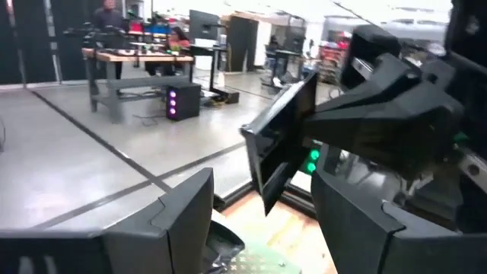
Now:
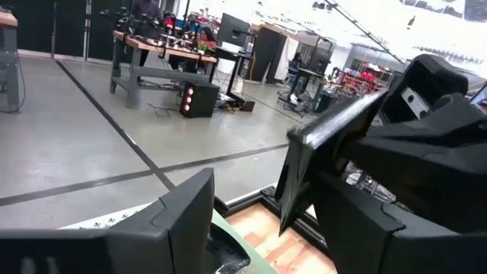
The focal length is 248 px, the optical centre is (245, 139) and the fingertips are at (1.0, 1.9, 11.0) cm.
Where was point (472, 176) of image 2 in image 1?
[413, 118]
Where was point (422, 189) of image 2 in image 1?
[378, 143]
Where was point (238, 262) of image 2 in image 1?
[231, 249]
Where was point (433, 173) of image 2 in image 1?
[380, 127]
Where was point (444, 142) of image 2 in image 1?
[383, 98]
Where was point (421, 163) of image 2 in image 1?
[366, 122]
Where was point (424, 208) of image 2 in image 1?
[386, 159]
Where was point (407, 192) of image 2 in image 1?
[368, 150]
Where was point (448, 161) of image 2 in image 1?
[387, 114]
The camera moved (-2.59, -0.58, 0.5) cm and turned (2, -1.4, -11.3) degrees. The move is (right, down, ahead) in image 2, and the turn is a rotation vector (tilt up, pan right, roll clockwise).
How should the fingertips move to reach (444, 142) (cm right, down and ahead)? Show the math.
Match in image 1: (383, 98)
Lens distortion: small
Corrected for the turn = (383, 98) rotated by (-2, 1.4, 11.3) degrees = (395, 135)
Parallax in x = 395 - 444 = -49 px
Pixels from centre = 395 - 245 = 150 px
Depth = (focal length * move right - pixels from centre * move ahead) / parallax = (248 * (-2.59) - 150 * 0.5) / (-49) = (-642.32 - 75) / (-49) = -717.32 / (-49) = 14.6 cm
Right of the camera: about 12.0 cm
Down from the camera: about 0.2 cm
Offset = (right, down, depth) - fingertips = (12.0, 0.2, 14.6) - (1.0, 1.9, 11.0) = (11.0, -1.7, 3.6) cm
If I closed now, would that point be between the fingertips? no
